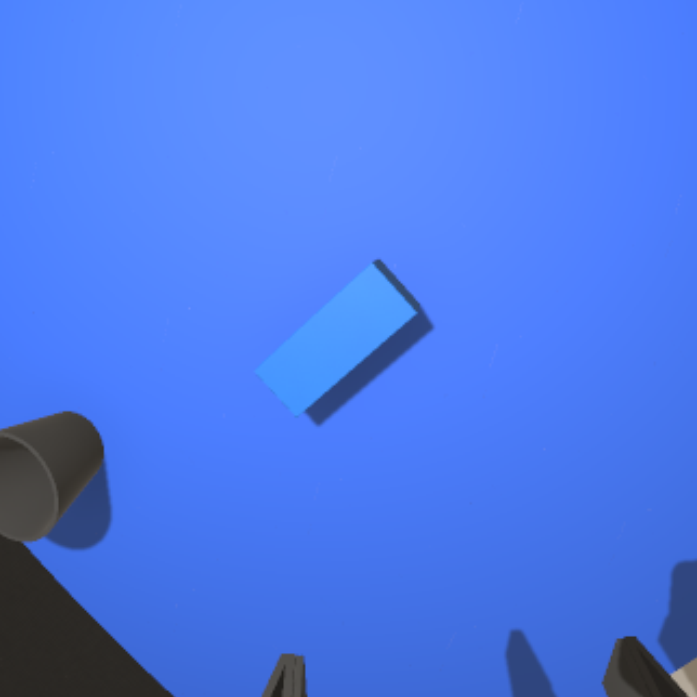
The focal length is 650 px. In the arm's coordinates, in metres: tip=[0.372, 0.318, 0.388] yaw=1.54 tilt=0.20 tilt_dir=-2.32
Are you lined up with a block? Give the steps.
Block: pixel (338, 338)
Going straight down, the gripper lands at: (451, 371)
Gap right in the image ≈ -0.067 m
Gap up in the image ≈ 0.028 m
Image right, in the arm's axes = (cos(yaw), sin(yaw)) = (cos(1.54), sin(1.54)) = (0.031, 1.000)
Image up, in the arm's axes = (-sin(yaw), cos(yaw)) = (-1.000, 0.031)
Move = gap right × image right + gap up × image up = -0.067 × (0.031, 1.000) + 0.028 × (-1.000, 0.031) = (-0.030, -0.066) m
Target = tip + move = (0.372, 0.318) + (-0.030, -0.066) = (0.342, 0.252) m
Distance to move = √((-0.030)² + (-0.066)²) = 0.072 m
Lined up (within 0.02 m)? 0.072 ≥ 0.02, so no
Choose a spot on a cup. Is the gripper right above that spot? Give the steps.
Cup: pixel (20, 477)
Going straight down, the gripper lands at: (451, 371)
Gap right in the image ≈ -0.313 m
Gap up in the image ≈ -0.078 m
Image right, in the arm's axes = (cos(yaw), sin(yaw)) = (cos(1.54), sin(1.54)) = (0.031, 1.000)
Image up, in the arm's axes = (-sin(yaw), cos(yaw)) = (-1.000, 0.031)
Move = gap right × image right + gap up × image up = -0.313 × (0.031, 1.000) + (-0.078) × (-1.000, 0.031) = (0.068, -0.315) m
Target = tip + move = (0.372, 0.318) + (0.068, -0.315) = (0.440, 0.003) m
Distance to move = √(0.068² + (-0.315)²) = 0.322 m
Lined up (within 0.02 m)? 0.322 ≥ 0.02, so no
